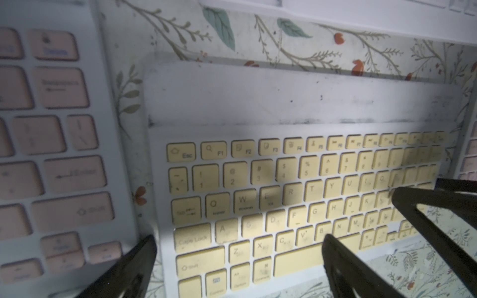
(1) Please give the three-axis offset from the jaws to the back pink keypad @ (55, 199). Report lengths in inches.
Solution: 3 to the left / 1 up / 0 back
